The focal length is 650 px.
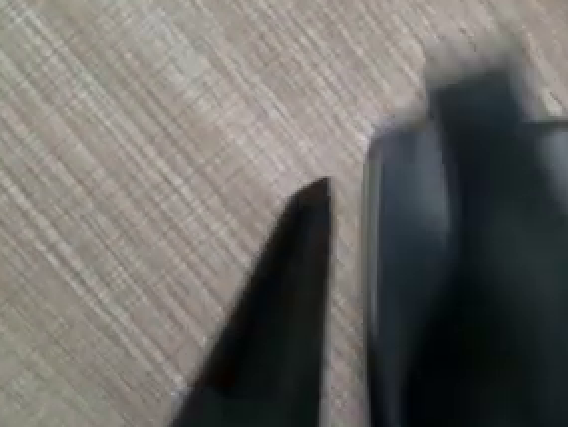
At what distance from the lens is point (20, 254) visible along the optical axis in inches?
7.29

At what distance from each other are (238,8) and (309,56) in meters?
0.022

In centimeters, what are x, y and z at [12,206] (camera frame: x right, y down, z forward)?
(-6.9, -0.2, 18.4)

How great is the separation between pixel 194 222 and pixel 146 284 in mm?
21

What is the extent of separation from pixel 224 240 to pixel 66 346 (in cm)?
5.1

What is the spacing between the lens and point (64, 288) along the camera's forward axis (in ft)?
0.606

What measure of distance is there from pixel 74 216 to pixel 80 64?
0.040m

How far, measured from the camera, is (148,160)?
0.594 feet

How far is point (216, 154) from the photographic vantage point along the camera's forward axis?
17.9 cm

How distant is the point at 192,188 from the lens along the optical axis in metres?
0.180

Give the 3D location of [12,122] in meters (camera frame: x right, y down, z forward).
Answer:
(-0.069, -0.023, 0.183)

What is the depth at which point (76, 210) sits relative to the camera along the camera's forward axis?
183mm

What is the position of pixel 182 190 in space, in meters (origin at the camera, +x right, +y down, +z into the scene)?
(-0.026, -0.006, 0.181)

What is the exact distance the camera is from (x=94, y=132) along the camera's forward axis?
182mm

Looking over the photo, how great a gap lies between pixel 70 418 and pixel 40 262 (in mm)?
43

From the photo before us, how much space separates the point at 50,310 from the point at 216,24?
88mm

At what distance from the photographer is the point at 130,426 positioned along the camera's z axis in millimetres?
187

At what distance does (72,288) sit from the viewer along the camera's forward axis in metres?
0.185
